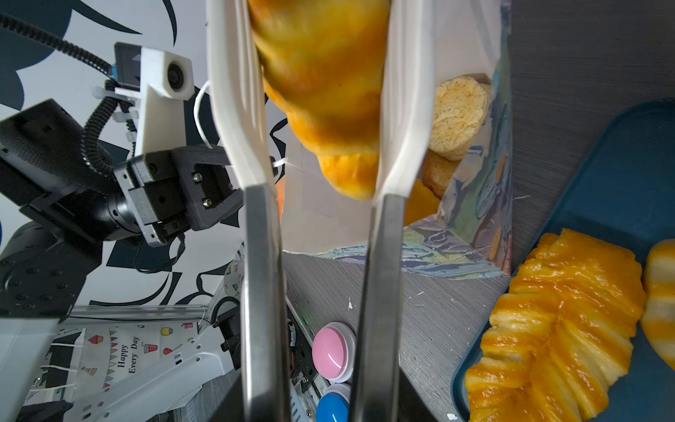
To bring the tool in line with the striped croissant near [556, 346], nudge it right.
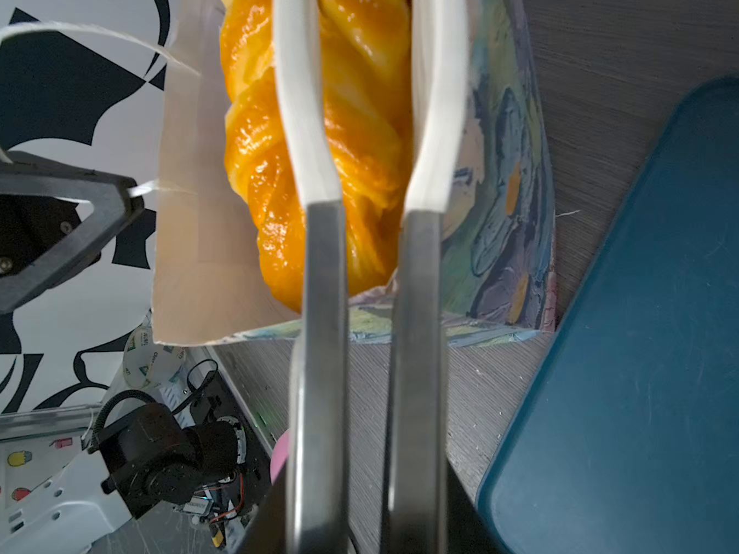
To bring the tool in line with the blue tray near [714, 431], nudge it right.
